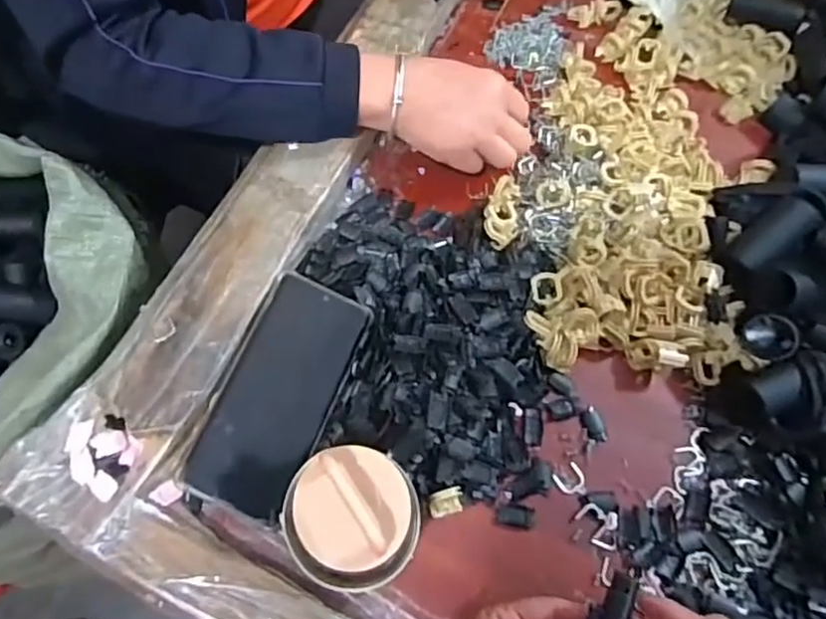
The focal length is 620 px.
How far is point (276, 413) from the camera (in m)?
0.436
